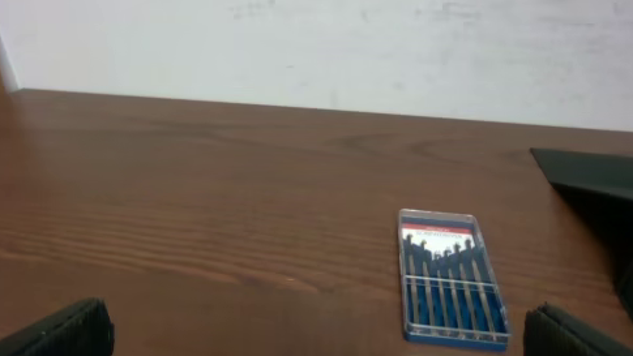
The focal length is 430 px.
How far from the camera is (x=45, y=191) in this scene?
17.12 inches

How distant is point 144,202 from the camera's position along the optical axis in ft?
1.380

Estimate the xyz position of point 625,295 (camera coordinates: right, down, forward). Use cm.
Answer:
(23.1, 8.8, 31.2)

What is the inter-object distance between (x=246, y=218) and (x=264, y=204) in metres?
0.028

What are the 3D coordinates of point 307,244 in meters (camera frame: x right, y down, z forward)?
(-0.008, 0.058, 0.369)

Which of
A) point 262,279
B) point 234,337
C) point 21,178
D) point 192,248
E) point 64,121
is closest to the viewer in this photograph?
point 234,337

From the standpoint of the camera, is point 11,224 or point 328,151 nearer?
point 11,224

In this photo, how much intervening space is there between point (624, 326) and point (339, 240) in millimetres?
220

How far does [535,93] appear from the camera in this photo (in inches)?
21.91

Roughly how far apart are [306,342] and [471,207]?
22.4 centimetres

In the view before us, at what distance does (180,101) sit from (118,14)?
0.142 meters

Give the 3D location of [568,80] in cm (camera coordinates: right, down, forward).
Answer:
(32.7, -12.7, 54.2)

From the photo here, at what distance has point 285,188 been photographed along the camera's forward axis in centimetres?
44.4

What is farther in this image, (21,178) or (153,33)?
(153,33)

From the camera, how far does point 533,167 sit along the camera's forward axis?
0.487 m

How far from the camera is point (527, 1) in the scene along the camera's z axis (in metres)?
0.500

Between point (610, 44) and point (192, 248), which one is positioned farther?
point (610, 44)

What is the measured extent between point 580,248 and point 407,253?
15.8 centimetres

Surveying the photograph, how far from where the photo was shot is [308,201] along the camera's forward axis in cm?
42.6

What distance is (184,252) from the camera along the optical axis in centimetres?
36.0

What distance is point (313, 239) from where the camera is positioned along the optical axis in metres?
0.376

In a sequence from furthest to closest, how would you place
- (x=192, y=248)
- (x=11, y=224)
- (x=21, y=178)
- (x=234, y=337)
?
(x=21, y=178) → (x=11, y=224) → (x=192, y=248) → (x=234, y=337)

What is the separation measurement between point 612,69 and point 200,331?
1.863 feet
